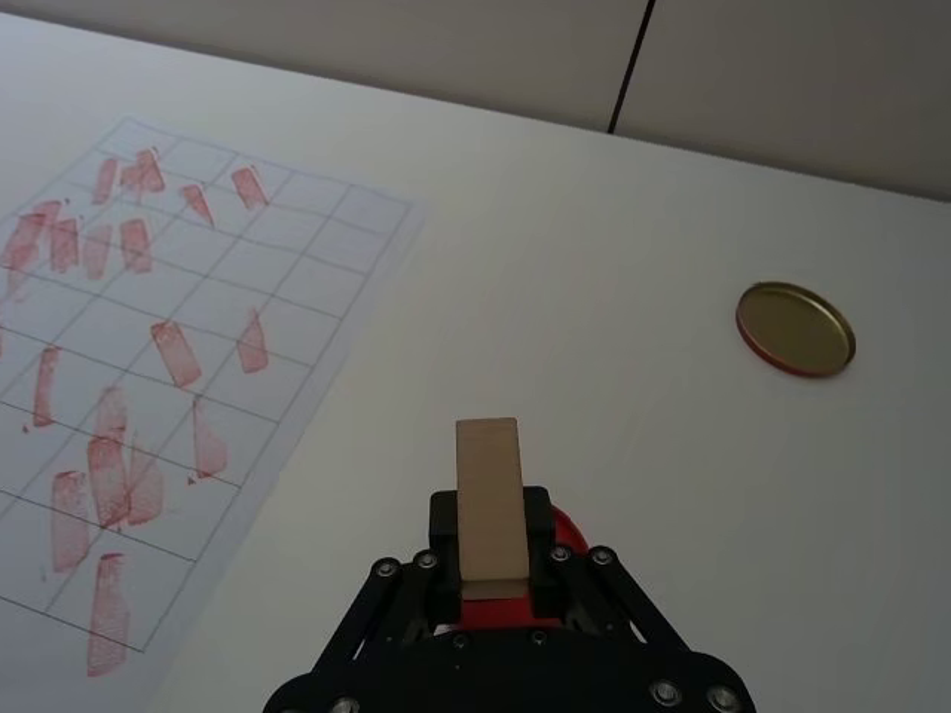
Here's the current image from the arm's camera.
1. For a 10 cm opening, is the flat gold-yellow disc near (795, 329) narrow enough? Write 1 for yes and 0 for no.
1
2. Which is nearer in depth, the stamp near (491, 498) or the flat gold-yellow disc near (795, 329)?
The stamp
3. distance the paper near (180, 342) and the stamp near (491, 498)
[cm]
20 cm
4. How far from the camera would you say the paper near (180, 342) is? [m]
0.28 m
